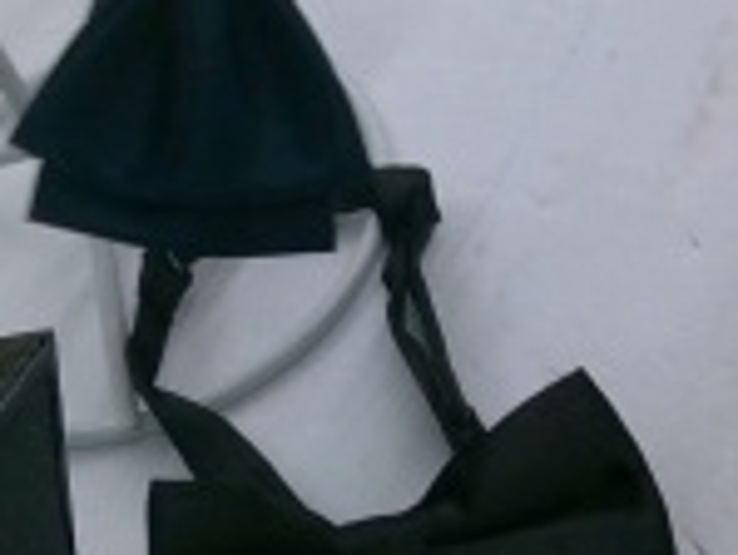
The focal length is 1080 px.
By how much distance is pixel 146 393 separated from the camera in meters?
0.24

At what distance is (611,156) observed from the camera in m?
0.27

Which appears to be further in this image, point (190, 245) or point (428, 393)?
point (428, 393)

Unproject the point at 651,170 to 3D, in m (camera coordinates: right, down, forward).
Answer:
(0.068, -0.025, 0.262)

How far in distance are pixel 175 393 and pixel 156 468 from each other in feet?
0.06

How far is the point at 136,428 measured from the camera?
24.1 cm

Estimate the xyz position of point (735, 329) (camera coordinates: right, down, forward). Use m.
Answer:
(0.079, 0.011, 0.231)

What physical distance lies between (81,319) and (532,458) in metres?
0.12

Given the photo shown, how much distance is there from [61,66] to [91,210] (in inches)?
0.86

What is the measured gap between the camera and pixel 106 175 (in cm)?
16.3

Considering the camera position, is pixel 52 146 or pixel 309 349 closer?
pixel 52 146

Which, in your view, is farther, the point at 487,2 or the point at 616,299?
the point at 487,2

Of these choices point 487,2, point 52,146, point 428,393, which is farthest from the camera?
point 487,2

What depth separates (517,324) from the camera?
24.2 cm

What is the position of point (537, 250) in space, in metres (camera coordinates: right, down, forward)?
(0.039, -0.006, 0.254)

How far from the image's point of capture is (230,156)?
164 mm

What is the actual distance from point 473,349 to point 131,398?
78mm

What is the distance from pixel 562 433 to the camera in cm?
20.4

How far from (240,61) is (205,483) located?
86 mm

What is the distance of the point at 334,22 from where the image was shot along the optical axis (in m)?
0.32

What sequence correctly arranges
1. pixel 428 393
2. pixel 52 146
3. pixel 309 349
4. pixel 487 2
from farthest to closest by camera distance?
pixel 487 2 > pixel 309 349 > pixel 428 393 > pixel 52 146

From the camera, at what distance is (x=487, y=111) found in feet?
0.93

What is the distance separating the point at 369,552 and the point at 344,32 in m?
0.17
